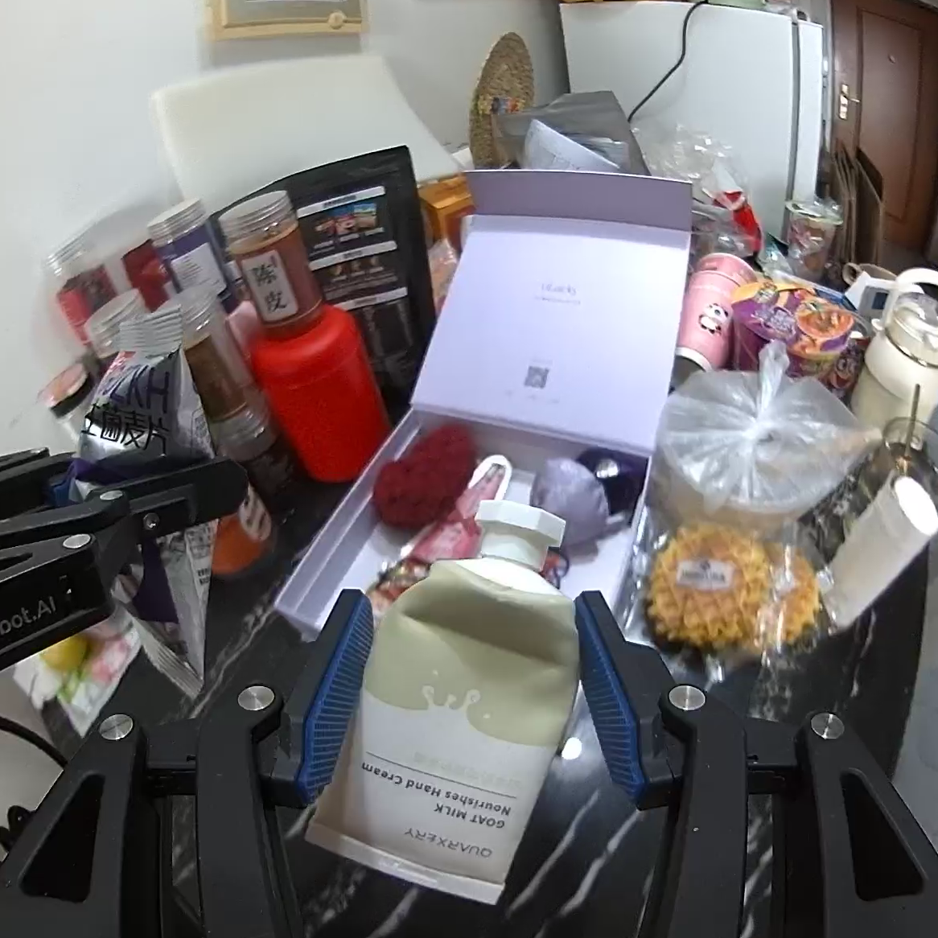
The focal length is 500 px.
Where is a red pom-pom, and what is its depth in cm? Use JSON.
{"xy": [417, 488], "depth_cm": 38.7}
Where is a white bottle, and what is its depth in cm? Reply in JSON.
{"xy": [471, 680], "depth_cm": 10.0}
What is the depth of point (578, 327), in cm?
40.9
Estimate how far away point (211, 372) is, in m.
0.35
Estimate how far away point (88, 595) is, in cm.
7.9
